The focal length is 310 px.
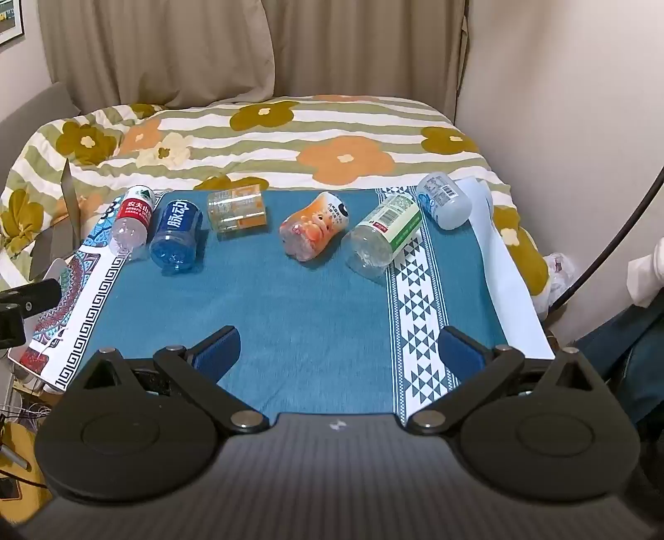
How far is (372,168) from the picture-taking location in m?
0.878

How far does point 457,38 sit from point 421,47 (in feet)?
0.619

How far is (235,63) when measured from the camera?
1187 mm

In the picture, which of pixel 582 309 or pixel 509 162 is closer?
pixel 582 309

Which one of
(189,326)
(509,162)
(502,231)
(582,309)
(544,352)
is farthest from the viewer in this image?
(509,162)

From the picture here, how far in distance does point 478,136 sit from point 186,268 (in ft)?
4.119

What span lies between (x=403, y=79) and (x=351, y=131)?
0.606 m

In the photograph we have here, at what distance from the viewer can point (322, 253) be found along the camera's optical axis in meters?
0.410

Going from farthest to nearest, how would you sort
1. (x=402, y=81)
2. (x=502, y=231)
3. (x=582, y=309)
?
(x=402, y=81) > (x=582, y=309) > (x=502, y=231)

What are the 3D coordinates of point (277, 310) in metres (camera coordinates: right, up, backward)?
(-0.069, -0.065, -0.352)

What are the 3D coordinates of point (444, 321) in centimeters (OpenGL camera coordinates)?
(12.6, -7.8, -34.0)

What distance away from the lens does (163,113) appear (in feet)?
3.812

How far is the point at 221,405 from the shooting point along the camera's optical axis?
0.202ft

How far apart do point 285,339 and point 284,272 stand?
0.094 m

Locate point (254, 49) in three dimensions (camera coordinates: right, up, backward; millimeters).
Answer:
(-351, 885, -1090)

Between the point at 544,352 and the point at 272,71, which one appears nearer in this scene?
the point at 544,352

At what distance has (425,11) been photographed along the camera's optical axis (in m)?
1.059

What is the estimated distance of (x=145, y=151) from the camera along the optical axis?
3.331ft

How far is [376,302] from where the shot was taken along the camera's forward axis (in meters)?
0.360

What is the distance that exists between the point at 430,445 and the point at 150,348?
36.2 cm

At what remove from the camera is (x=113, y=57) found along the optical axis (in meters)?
1.038

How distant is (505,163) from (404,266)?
89.3cm

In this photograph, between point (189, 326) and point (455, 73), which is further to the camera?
point (455, 73)
